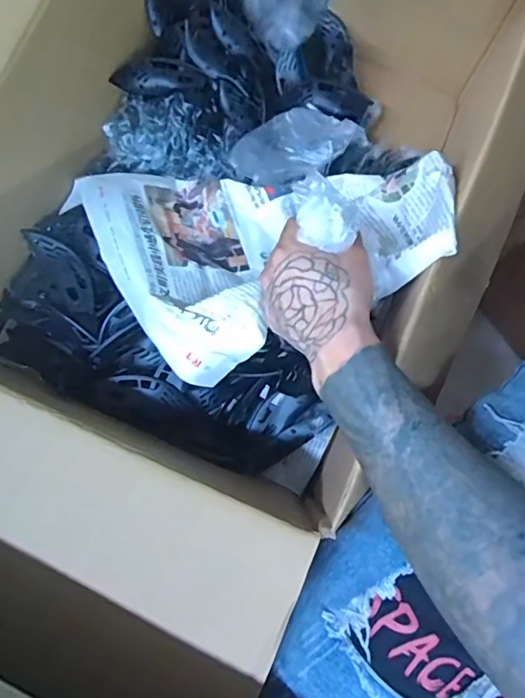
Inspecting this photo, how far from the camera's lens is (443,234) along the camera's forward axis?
38.3 cm

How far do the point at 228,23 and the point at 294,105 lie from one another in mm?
116

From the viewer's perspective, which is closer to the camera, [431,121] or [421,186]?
[421,186]

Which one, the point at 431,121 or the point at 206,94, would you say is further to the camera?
the point at 431,121

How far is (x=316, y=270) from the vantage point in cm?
36.4

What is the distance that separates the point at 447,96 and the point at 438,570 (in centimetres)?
54.2

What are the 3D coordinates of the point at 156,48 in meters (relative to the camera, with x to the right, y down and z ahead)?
(-0.115, -0.328, 0.571)

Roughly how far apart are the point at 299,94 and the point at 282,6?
10.4 centimetres

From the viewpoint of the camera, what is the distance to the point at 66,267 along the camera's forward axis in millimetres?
507

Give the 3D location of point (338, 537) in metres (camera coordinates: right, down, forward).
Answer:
(0.054, 0.135, 0.374)

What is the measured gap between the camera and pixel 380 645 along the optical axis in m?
0.331

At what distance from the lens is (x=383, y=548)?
0.353 m

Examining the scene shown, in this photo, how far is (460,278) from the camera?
1.510 ft

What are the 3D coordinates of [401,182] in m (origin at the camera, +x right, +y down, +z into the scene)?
(0.120, -0.145, 0.453)

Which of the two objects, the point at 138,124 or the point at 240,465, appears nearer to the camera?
the point at 240,465

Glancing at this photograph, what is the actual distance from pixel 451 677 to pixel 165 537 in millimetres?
212

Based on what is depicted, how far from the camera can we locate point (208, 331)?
0.417 m

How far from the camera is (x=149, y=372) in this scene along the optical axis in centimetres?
49.9

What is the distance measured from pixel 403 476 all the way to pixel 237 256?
0.283m

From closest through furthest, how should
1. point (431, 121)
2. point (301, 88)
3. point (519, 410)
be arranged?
point (519, 410) → point (301, 88) → point (431, 121)

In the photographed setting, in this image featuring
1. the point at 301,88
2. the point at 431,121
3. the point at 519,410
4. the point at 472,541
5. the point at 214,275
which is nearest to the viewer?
the point at 472,541

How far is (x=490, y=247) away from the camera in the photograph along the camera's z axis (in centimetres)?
50.1

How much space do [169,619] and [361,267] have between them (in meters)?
0.269
